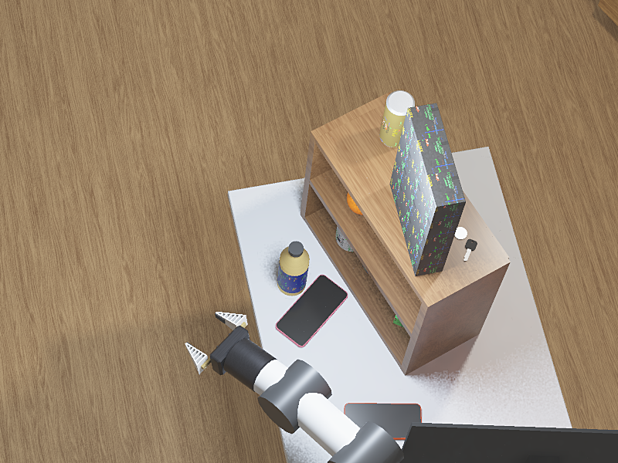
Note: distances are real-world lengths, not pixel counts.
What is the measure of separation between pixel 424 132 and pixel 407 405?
711 mm

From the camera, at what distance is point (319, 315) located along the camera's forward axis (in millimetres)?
3324

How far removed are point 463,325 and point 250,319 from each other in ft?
3.329

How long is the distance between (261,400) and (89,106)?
158.1 centimetres

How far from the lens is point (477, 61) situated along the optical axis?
4.469 metres

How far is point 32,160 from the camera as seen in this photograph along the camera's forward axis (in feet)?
13.979

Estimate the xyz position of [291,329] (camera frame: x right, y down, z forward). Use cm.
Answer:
(-3.5, 19.9, 330.9)

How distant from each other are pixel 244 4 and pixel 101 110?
1.682 ft

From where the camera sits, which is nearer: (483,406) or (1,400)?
(483,406)

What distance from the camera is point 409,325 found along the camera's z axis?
10.260 feet

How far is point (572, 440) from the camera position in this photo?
2860 mm

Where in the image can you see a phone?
[311,311]

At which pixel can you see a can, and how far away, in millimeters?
(395, 117), 2979 millimeters

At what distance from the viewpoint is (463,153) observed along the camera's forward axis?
3.512 m

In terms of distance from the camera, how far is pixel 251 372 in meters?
3.001

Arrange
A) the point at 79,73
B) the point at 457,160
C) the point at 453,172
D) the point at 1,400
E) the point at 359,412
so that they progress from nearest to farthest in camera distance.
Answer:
the point at 453,172 < the point at 359,412 < the point at 457,160 < the point at 1,400 < the point at 79,73

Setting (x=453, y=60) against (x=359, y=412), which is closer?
(x=359, y=412)

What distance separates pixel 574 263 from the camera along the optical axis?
166.54 inches

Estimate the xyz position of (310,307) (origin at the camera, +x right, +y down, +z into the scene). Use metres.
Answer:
(0.004, 0.156, 3.331)
